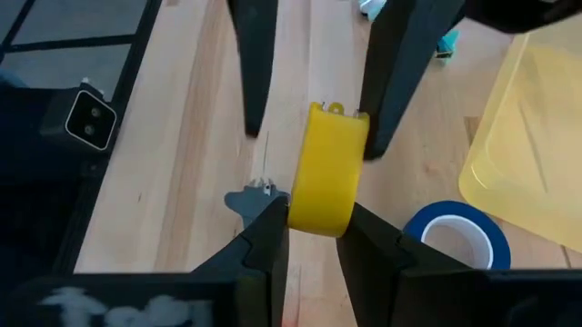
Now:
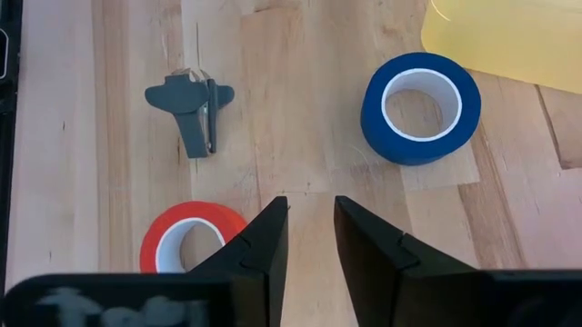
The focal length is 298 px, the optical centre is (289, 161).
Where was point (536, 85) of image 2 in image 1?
[562, 246]
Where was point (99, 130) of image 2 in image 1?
[168, 207]
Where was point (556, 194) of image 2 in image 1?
out of view
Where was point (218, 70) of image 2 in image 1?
[279, 177]
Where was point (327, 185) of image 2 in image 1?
hidden
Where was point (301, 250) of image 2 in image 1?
out of view
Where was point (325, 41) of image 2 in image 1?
[374, 169]
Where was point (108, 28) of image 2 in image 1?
[194, 123]
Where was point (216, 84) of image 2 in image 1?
[277, 189]
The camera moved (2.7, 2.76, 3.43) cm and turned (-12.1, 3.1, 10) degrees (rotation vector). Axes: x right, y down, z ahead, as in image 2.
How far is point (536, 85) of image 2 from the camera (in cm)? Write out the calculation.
Same point in image 1: (562, 246)
Lens distortion: small
Corrected for the turn = (562, 246) rotated by (12.1, -3.1, -10) degrees = (533, 135)
Disparity in y = 135 - 85 = 50 px
Pixels from centre = 135 - 161 = -26 px
Depth = (focal length * move down - pixels from centre * move ahead) / disparity = (298 * 2.76 - (-26) * 3.43) / 50 = (822.48 - (-89.18)) / 50 = 911.66 / 50 = 18.2 cm
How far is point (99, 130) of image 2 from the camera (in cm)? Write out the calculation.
Same point in image 1: (168, 207)
Lens distortion: small
Corrected for the turn = (168, 207) rotated by (12.1, -3.1, -10) degrees = (156, 166)
Disparity in x = 156 - 99 = 57 px
Pixels from centre = 156 - 289 = -133 px
Depth = (focal length * move right - pixels from centre * move ahead) / disparity = (298 * 2.7 - (-133) * 3.43) / 57 = (804.6 - (-456.19)) / 57 = 1260.79 / 57 = 22.1 cm
